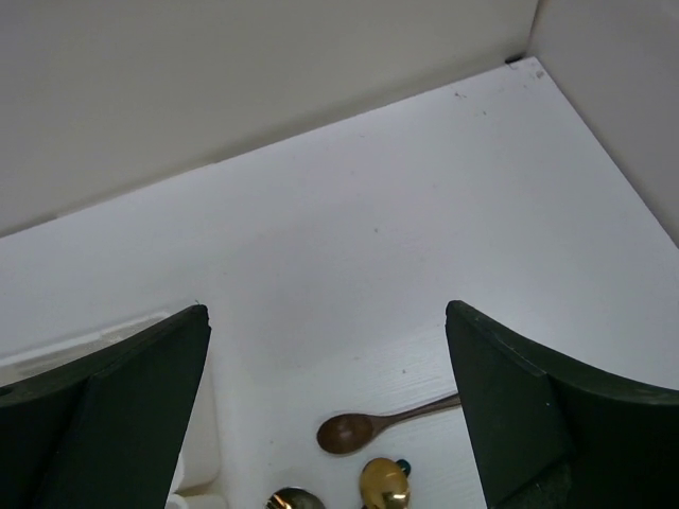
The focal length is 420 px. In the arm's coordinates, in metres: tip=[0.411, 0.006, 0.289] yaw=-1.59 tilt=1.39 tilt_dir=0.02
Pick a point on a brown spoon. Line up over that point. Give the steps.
Brown spoon: pixel (343, 434)
Where the gripper would land: (391, 419)
Gap right in the picture ≈ -0.041 m
Gap up in the picture ≈ -0.013 m
Picture right, in the arm's axes = (cos(yaw), sin(yaw)) = (cos(-1.59), sin(-1.59)) = (-0.019, -1.000)
Picture up, in the arm's axes = (-sin(yaw), cos(yaw)) = (1.000, -0.019)
Move = gap right · picture right + gap up · picture up = -0.041 · (-0.019, -1.000) + (-0.013) · (1.000, -0.019) = (-0.012, 0.041) m
New position = tip + move = (0.411, 0.006) + (-0.012, 0.041) = (0.399, 0.047) m
Distance to move = √((-0.012)² + 0.041²) = 0.043 m
Lined up before the move (within 0.02 m)? 0.043 ≥ 0.02, so no
